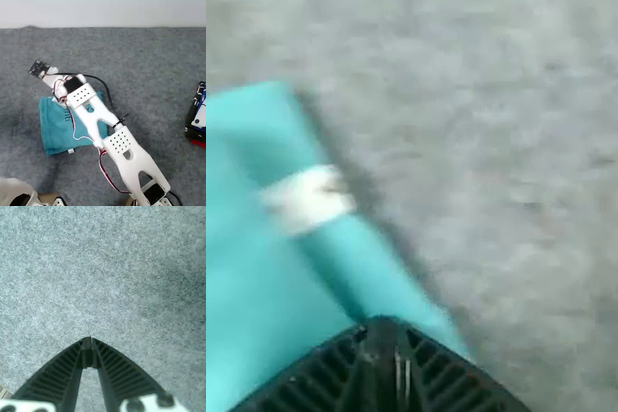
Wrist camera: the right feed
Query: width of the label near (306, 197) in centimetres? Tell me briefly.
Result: Probably around 1.5 cm.
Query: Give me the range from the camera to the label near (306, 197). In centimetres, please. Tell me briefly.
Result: Approximately 12.2 cm.
